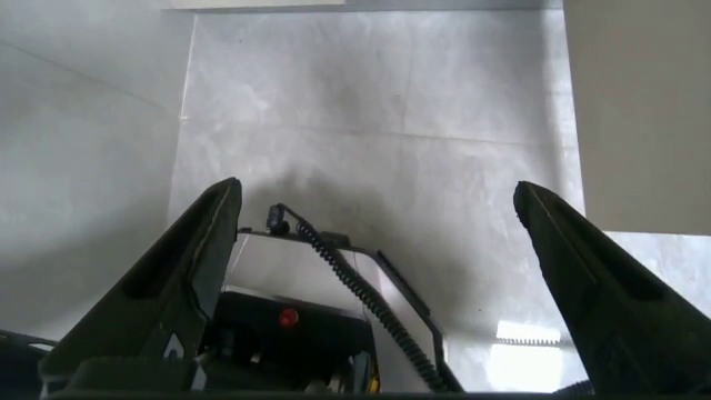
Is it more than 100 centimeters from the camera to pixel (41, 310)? no
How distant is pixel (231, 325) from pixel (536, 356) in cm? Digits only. 55.3
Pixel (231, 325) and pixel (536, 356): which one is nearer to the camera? pixel (231, 325)
